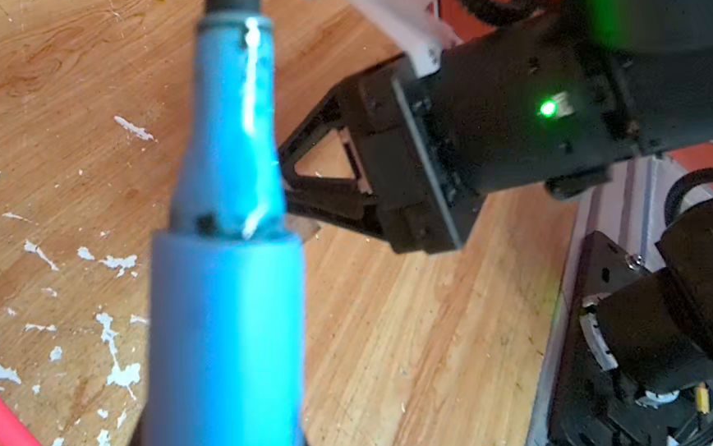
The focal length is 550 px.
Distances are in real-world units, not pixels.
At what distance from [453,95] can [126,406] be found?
0.198 m

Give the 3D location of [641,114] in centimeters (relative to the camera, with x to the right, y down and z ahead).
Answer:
(8.5, -3.4, 20.0)

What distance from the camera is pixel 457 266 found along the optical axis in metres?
0.437

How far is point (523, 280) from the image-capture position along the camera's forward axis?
466 millimetres

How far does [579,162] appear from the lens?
21.4cm

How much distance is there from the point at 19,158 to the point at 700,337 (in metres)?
0.416

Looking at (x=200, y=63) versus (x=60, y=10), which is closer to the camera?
(x=200, y=63)

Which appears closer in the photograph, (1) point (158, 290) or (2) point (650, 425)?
(1) point (158, 290)

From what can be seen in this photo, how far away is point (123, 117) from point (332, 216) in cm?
16.7

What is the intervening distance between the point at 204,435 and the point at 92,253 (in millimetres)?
266

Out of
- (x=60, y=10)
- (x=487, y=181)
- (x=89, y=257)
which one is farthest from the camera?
(x=60, y=10)

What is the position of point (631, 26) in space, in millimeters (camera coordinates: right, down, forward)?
(69, -49, 162)

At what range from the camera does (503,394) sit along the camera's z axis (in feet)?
1.312

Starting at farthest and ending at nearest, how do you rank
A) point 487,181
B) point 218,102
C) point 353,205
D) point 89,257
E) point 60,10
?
1. point 60,10
2. point 89,257
3. point 353,205
4. point 487,181
5. point 218,102

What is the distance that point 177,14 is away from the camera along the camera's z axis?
411 millimetres

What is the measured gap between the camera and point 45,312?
25.8 centimetres

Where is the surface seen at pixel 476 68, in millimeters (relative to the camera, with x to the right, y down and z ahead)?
(42, -54, 213)

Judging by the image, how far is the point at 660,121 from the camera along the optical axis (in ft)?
0.657

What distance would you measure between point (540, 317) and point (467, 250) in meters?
0.062

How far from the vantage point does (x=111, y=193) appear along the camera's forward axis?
30.7 cm

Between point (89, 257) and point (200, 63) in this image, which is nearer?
point (200, 63)

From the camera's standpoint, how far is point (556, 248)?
1.662 ft
